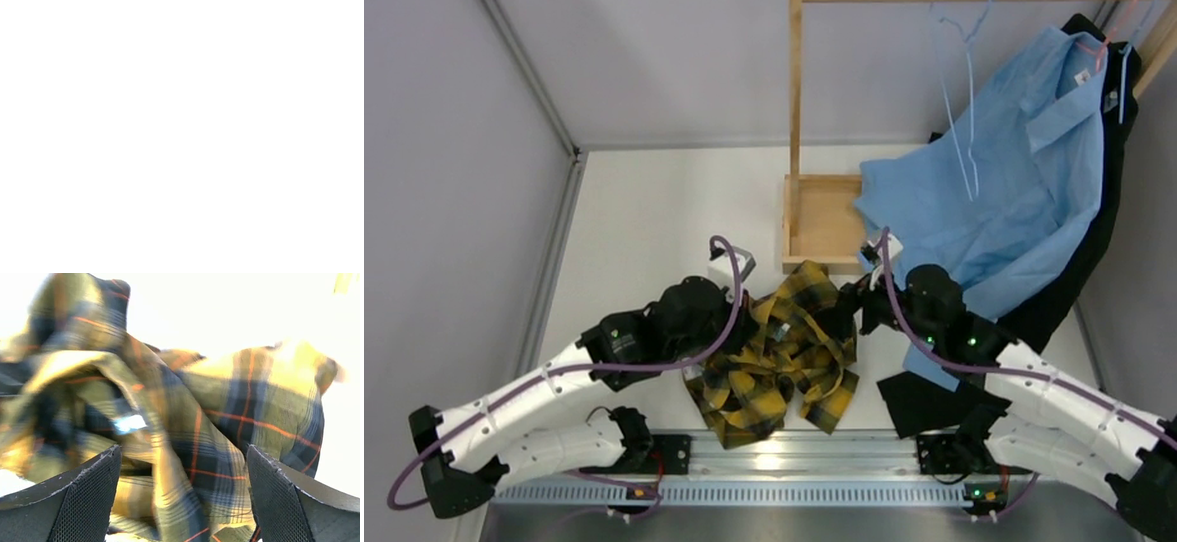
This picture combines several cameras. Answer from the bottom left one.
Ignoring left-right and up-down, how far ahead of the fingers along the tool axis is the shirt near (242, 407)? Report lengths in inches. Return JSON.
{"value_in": 3.5}
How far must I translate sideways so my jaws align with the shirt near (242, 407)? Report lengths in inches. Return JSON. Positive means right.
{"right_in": 2.2}
